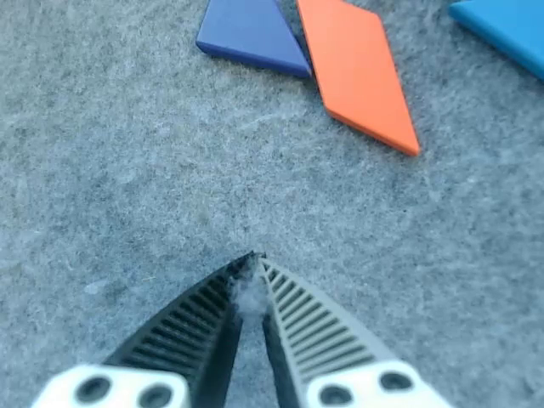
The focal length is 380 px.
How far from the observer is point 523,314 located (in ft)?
0.382

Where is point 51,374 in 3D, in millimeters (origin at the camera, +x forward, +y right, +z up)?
(163, -93, -72)

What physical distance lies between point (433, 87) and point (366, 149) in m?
0.029

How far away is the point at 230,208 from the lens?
0.479 feet

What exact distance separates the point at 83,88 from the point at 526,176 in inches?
6.87

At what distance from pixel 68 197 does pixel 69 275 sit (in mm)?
34

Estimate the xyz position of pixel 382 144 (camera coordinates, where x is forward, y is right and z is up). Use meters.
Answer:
(0.132, 0.038, 0.021)

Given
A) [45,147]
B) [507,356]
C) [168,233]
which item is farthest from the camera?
[45,147]

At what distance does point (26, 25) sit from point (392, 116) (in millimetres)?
176

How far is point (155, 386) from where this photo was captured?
72 millimetres

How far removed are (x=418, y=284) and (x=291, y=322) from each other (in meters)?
0.053

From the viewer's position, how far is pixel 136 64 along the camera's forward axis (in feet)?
0.535

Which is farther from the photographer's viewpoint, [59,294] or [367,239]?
[59,294]

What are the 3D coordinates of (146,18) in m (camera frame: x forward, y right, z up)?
(0.164, -0.053, 0.079)

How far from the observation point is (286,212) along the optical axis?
0.140m

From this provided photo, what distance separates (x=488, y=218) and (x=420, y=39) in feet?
0.210

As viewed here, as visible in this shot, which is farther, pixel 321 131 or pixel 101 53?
pixel 101 53

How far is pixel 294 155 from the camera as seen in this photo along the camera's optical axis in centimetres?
14.1

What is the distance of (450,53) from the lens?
5.07 inches

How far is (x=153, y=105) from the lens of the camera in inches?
6.26

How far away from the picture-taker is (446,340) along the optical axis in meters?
0.122

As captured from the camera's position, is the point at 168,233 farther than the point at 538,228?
Yes

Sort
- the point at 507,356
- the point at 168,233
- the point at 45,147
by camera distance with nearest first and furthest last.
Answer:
the point at 507,356
the point at 168,233
the point at 45,147
